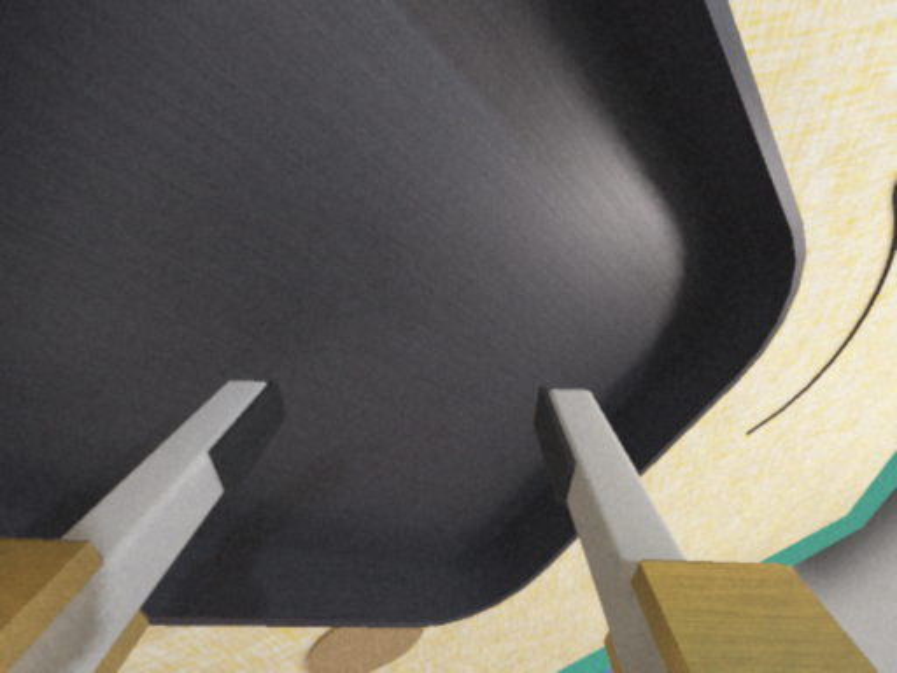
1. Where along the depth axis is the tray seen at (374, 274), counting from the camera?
13.4cm
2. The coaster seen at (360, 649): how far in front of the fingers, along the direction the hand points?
3.5cm
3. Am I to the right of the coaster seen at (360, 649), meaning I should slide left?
yep
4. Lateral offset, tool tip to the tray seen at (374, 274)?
1.8cm left
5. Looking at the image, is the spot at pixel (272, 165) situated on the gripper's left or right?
left
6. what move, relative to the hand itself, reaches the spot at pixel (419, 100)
0.2cm right, then 8.7cm up, then 4.8cm forward
